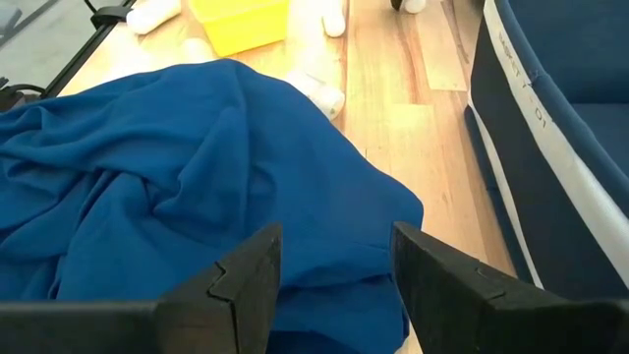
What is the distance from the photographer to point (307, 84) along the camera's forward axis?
1.107 ft

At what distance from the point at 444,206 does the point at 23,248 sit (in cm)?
30.2

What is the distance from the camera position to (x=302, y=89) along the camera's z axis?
0.337 meters

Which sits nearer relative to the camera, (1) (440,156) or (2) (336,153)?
(2) (336,153)

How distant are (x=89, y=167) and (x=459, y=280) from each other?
0.225m

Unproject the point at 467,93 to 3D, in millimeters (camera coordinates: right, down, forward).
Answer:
(172, -94, 351)

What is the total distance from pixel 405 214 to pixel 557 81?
266 millimetres

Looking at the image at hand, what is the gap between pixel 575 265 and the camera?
0.515 ft

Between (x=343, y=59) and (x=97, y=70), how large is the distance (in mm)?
309

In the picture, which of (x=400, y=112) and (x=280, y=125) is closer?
(x=280, y=125)

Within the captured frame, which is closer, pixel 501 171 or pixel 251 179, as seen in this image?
pixel 251 179

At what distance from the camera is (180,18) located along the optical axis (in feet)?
1.531

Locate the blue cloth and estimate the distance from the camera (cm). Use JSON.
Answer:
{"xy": [178, 167], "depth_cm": 18.7}

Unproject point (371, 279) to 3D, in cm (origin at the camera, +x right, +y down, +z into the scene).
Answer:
(3.1, 5.3, 16.8)

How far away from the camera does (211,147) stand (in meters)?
0.183

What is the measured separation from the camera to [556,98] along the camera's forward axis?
0.154 meters

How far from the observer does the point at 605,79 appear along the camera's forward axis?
30.6 centimetres

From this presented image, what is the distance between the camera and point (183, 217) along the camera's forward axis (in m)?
0.172
